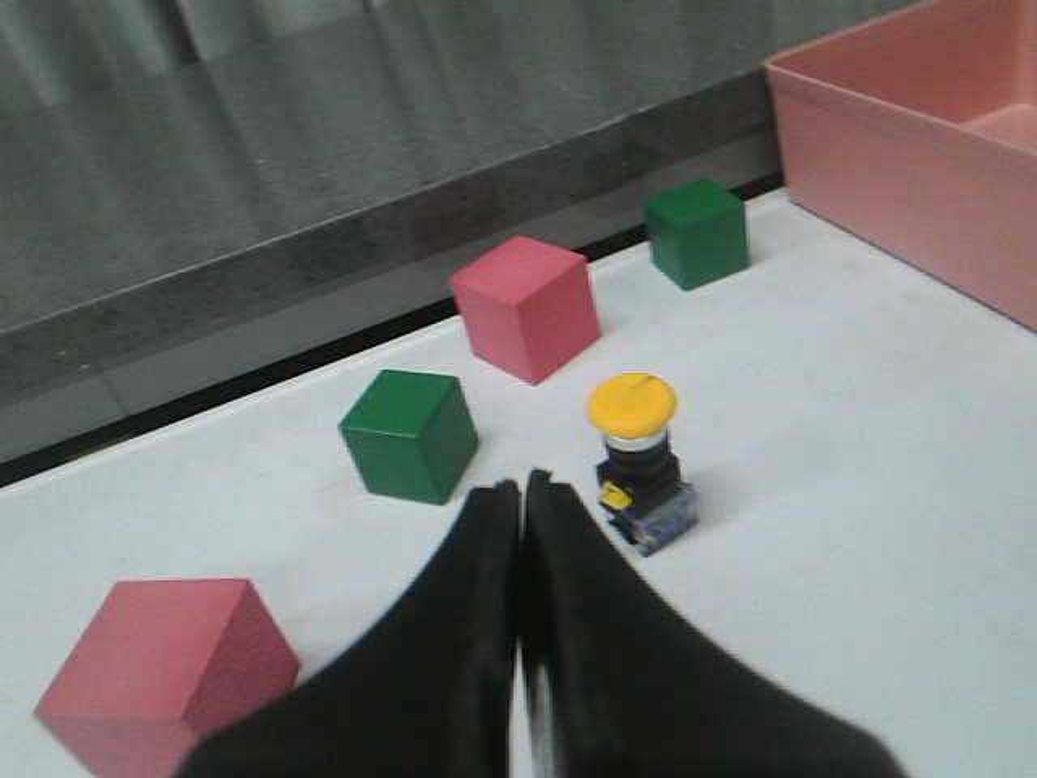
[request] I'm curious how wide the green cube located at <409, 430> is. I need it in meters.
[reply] 0.08
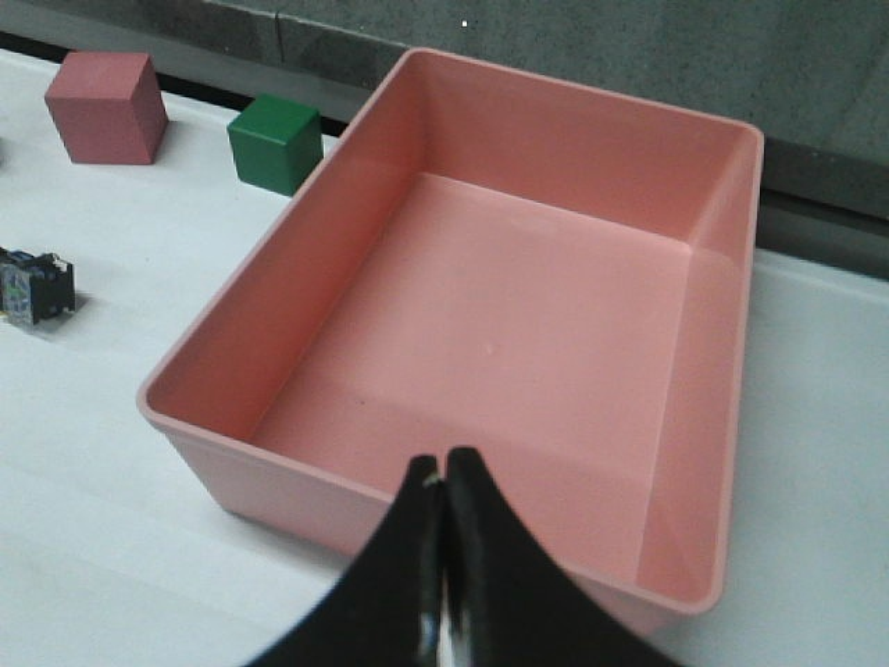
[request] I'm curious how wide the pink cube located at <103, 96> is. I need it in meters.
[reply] 0.08
